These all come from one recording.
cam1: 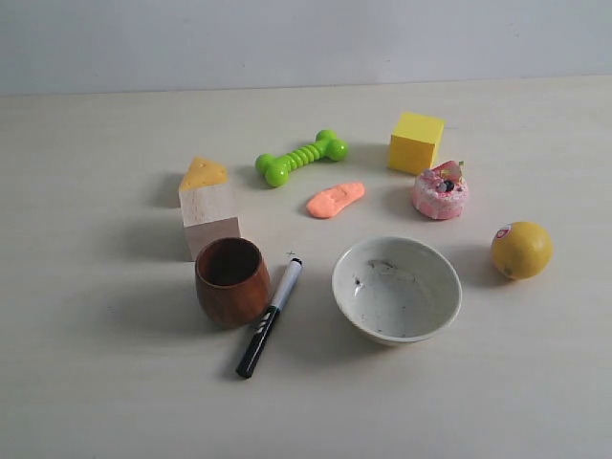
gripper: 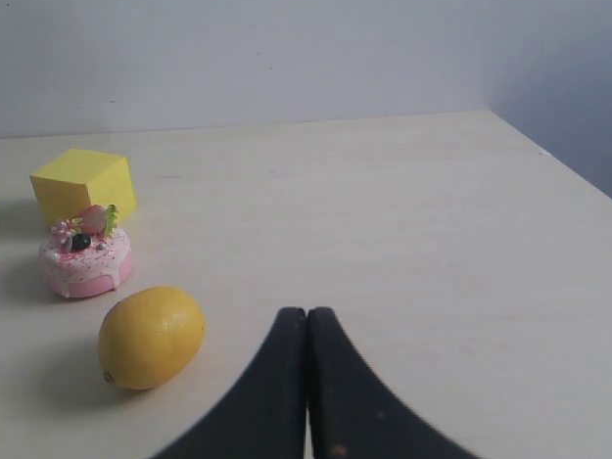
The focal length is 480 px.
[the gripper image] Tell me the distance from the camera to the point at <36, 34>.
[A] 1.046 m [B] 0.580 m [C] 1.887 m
B
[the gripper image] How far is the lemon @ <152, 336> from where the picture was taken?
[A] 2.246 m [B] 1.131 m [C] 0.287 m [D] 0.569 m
C
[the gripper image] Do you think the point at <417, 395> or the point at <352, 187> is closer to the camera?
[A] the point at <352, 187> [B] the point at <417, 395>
B
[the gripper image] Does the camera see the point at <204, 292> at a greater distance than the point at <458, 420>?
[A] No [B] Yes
B
